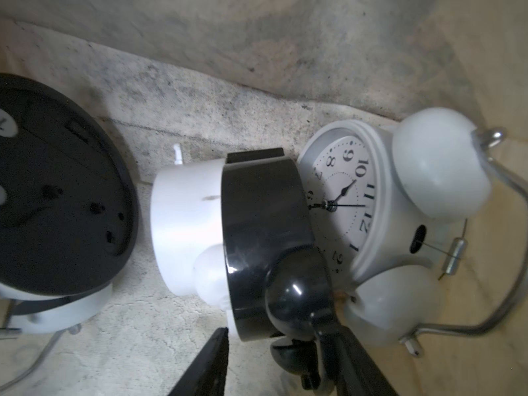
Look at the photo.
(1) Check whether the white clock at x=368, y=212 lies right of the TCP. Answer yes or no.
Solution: Yes
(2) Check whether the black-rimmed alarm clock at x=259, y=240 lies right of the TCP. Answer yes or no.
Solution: No
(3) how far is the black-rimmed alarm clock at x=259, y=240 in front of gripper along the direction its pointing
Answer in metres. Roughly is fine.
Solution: Around 0.02 m to go.
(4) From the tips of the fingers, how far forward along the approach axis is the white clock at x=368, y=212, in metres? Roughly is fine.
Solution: Approximately 0.04 m.
